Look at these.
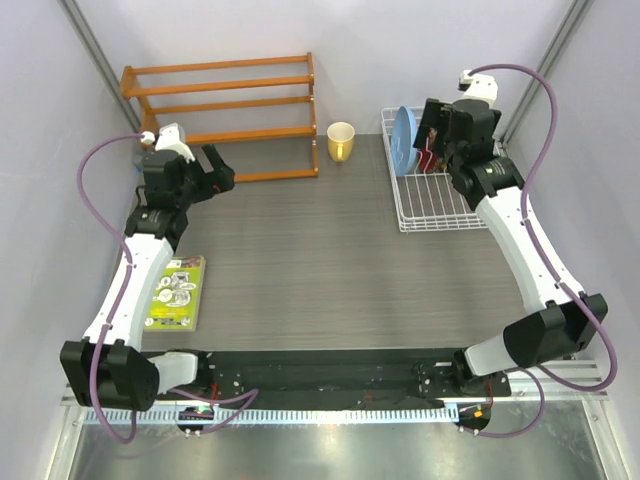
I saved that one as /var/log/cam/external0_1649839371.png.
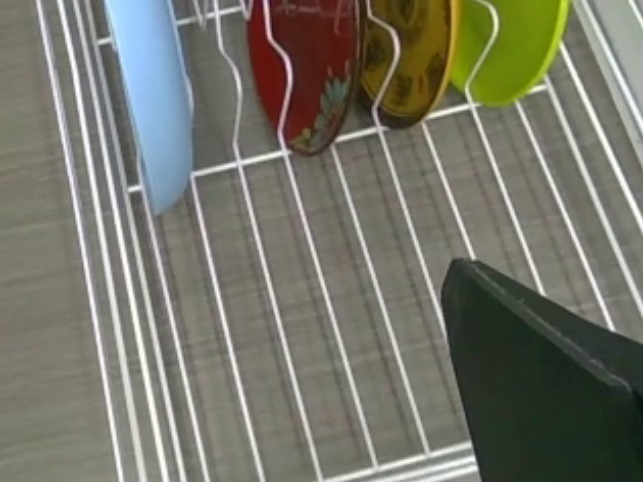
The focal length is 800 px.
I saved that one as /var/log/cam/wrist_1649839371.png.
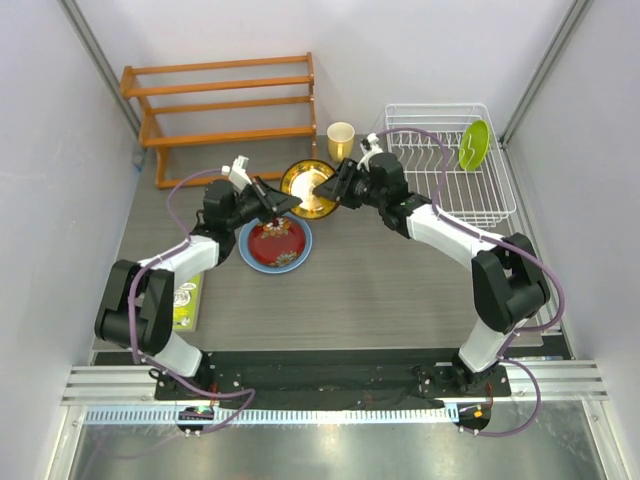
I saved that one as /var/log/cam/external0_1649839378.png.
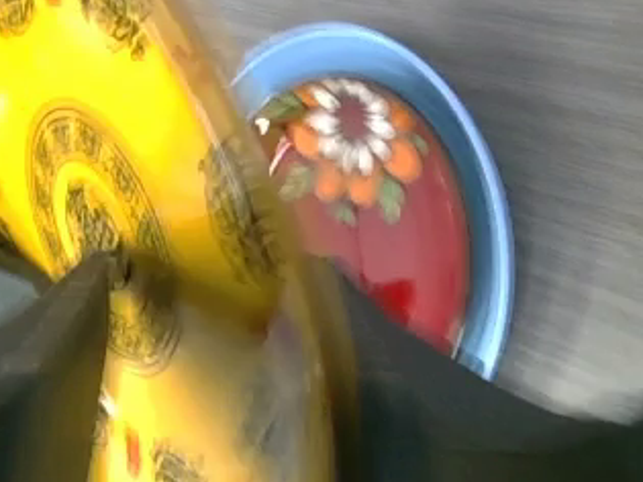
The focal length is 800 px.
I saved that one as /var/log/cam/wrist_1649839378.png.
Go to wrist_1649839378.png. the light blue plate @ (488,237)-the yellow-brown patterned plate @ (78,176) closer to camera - the yellow-brown patterned plate
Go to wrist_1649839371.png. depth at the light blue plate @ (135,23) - 33.7 centimetres
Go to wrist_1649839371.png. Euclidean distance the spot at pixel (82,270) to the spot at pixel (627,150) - 35.3 centimetres
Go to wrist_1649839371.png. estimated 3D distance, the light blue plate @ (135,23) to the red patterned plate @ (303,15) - 14.8 centimetres
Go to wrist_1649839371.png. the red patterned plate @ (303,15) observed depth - 46.1 centimetres
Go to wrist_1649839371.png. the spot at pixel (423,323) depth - 49.0 centimetres
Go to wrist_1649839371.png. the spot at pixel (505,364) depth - 12.2 centimetres
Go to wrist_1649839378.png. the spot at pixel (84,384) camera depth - 11.1 centimetres
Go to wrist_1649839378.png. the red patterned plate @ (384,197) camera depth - 33.8 centimetres
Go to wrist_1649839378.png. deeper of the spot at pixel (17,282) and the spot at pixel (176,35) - the spot at pixel (17,282)
